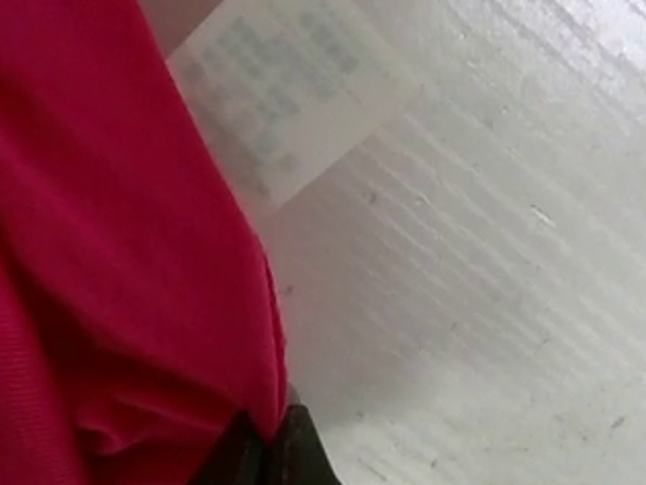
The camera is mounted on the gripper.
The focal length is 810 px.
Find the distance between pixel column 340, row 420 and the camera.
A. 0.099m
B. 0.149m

B

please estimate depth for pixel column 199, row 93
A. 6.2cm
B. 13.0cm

B

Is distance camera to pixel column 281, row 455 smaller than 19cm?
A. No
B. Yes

B

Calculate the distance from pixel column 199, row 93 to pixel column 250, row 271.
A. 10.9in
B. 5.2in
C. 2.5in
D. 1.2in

D

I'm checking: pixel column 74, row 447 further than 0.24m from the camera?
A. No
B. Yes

A

